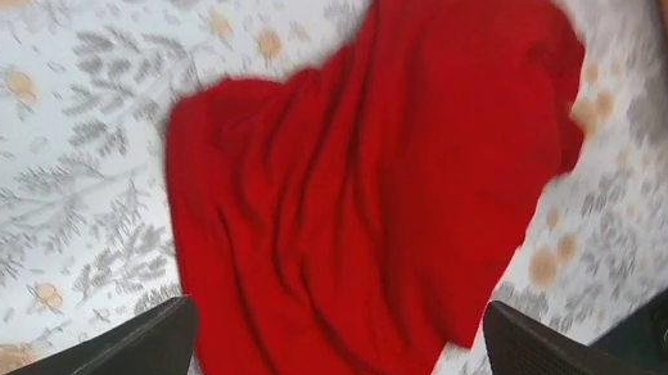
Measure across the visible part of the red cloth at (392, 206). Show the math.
Real size ≈ 25.7 cm
Edge pixels: (306, 68), (473, 336)
Size in pixels = sqrt((473 - 306)^2 + (336 - 68)^2) = 316 px
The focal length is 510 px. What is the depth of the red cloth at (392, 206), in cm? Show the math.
Depth = focal length * real size / size in pixels = 510 * 25.7 / 316 = 41.5 cm
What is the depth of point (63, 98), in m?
0.319
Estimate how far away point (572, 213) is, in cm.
54.1
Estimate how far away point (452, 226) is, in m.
0.397
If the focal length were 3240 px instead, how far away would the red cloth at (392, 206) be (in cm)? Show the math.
Depth = focal length * real size / size in pixels = 3240 * 25.7 / 316 = 263.5 cm
